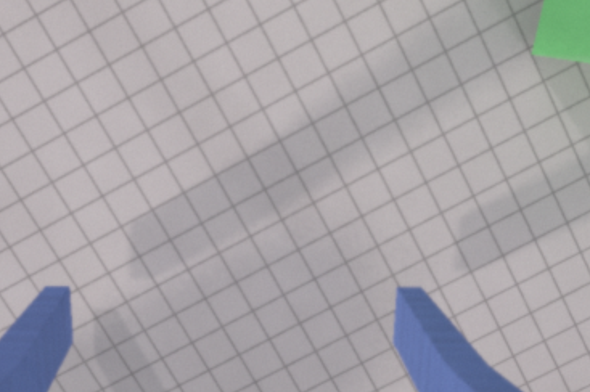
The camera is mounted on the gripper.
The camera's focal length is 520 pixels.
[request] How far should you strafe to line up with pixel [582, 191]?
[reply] Compared with the fingertips, pixel [582, 191] sits off to the side by 94 millimeters right.
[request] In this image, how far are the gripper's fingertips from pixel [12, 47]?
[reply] The gap from the gripper tips to pixel [12, 47] is around 86 millimeters.
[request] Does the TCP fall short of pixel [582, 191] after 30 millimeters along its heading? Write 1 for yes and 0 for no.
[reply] 0
